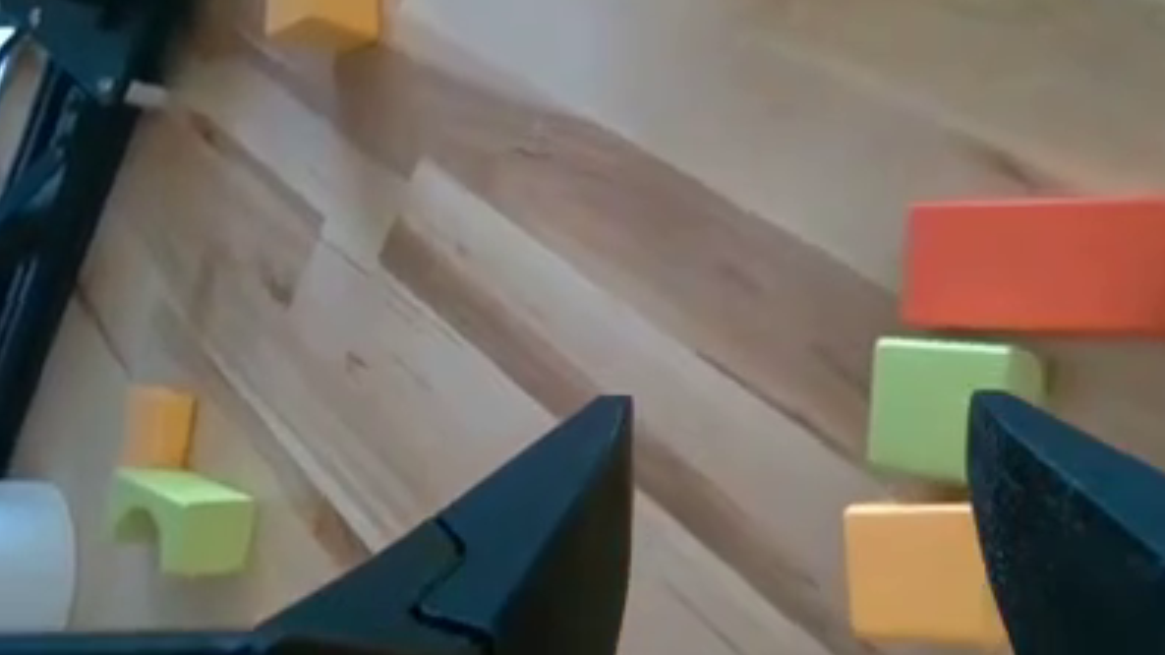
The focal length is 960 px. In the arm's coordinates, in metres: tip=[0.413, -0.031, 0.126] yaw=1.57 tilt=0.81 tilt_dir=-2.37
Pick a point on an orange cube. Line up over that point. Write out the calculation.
Orange cube: pixel (912, 570)
Going straight down, the gripper lands at: (1117, 441)
Gap right in the image ~ -0.037 m
Gap up in the image ~ -0.028 m
Image right, in the arm's axes = (cos(yaw), sin(yaw)) = (cos(1.57), sin(1.57)) = (0.001, 1.000)
Image up, in the arm's axes = (-sin(yaw), cos(yaw)) = (-1.000, 0.001)
Move = gap right * image right + gap up * image up = -0.037 * (0.001, 1.000) + (-0.028) * (-1.000, 0.001) = (0.028, -0.037) m
Goal = tip + move = (0.413, -0.031) + (0.028, -0.037) = (0.441, -0.068) m
Distance to move = sqrt(0.028**2 + (-0.037)**2) = 0.046 m
Lined up before moving (within 0.02 m)? 0.046 >= 0.02, so no
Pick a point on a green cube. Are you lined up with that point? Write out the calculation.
Green cube: pixel (945, 396)
Going straight down, the gripper lands at: (1117, 441)
Gap right in the image ~ -0.027 m
Gap up in the image ~ 0.009 m
Image right, in the arm's axes = (cos(yaw), sin(yaw)) = (cos(1.57), sin(1.57)) = (0.001, 1.000)
Image up, in the arm's axes = (-sin(yaw), cos(yaw)) = (-1.000, 0.001)
Move = gap right * image right + gap up * image up = -0.027 * (0.001, 1.000) + 0.009 * (-1.000, 0.001) = (-0.009, -0.027) m
Goal = tip + move = (0.413, -0.031) + (-0.009, -0.027) = (0.404, -0.058) m
Distance to move = sqrt((-0.009)**2 + (-0.027)**2) = 0.028 m
Lined up (within 0.02 m)? 0.028 >= 0.02, so no
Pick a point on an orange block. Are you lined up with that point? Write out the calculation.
Orange block: pixel (325, 1)
Going straight down, the gripper lands at: (1117, 441)
Gap right in the image ~ -0.269 m
Gap up in the image ~ 0.169 m
Image right, in the arm's axes = (cos(yaw), sin(yaw)) = (cos(1.57), sin(1.57)) = (0.001, 1.000)
Image up, in the arm's axes = (-sin(yaw), cos(yaw)) = (-1.000, 0.001)
Move = gap right * image right + gap up * image up = -0.269 * (0.001, 1.000) + 0.169 * (-1.000, 0.001) = (-0.169, -0.269) m
Goal = tip + move = (0.413, -0.031) + (-0.169, -0.269) = (0.244, -0.300) m
Distance to move = sqrt((-0.169)**2 + (-0.269)**2) = 0.318 m
Lined up (within 0.02 m)? 0.318 >= 0.02, so no
